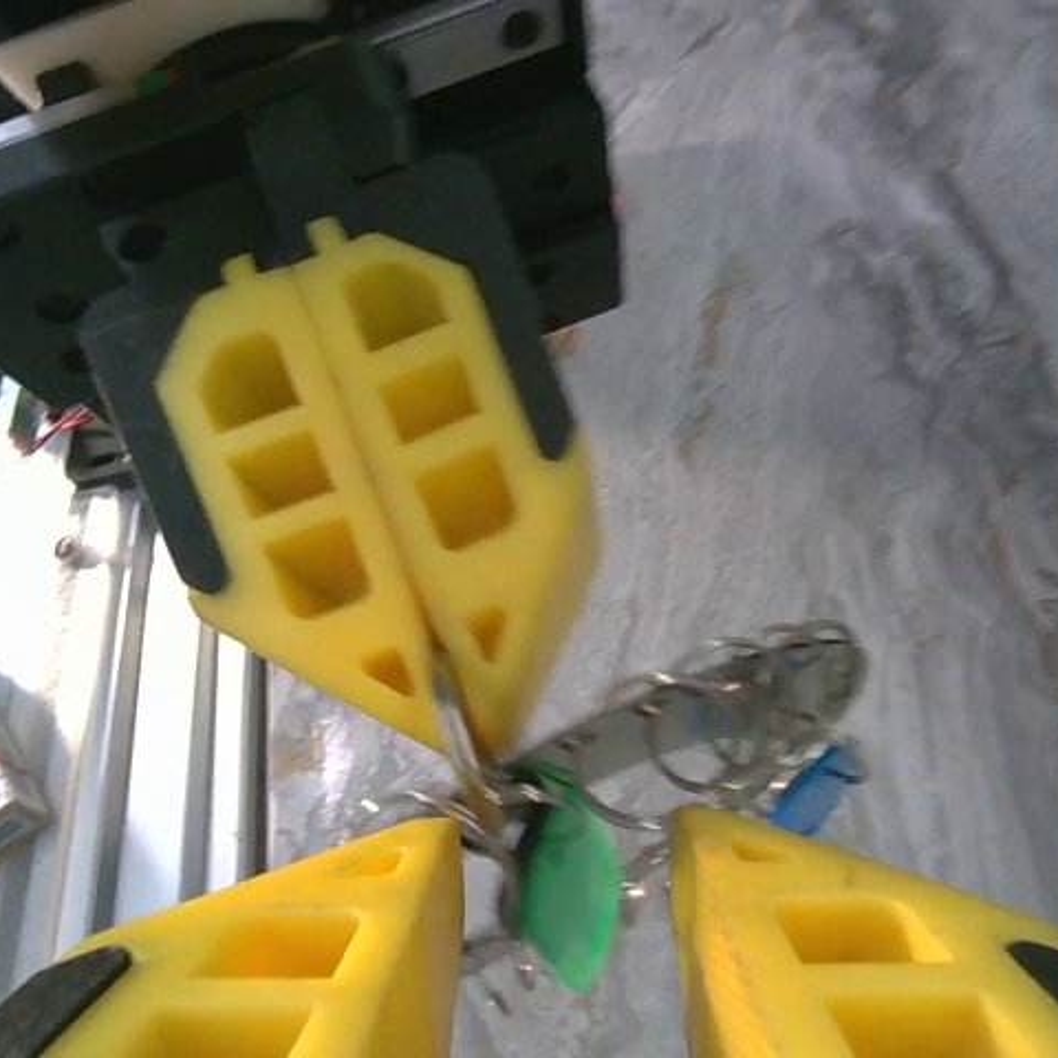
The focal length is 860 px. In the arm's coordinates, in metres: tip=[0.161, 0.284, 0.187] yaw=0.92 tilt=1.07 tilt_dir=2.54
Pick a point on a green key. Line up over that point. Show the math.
Green key: pixel (569, 893)
Where the gripper would land: (575, 875)
Gap right in the picture ≈ 0.000 m
Gap up in the picture ≈ -0.001 m
Picture right, in the arm's axes = (cos(yaw), sin(yaw)) = (cos(0.92), sin(0.92)) = (0.606, 0.796)
Picture up, in the arm's axes = (-sin(yaw), cos(yaw)) = (-0.796, 0.606)
Move = gap right × picture right + gap up × picture up = 0.000 × (0.606, 0.796) + (-0.001) × (-0.796, 0.606) = (0.001, -0.001) m
Goal = tip + move = (0.161, 0.284) + (0.001, -0.001) = (0.162, 0.283) m
Distance to move = √(0.001² + (-0.001)²) = 0.001 m
Lined up before the move (within 0.02 m)? 0.001 < 0.02, so yes
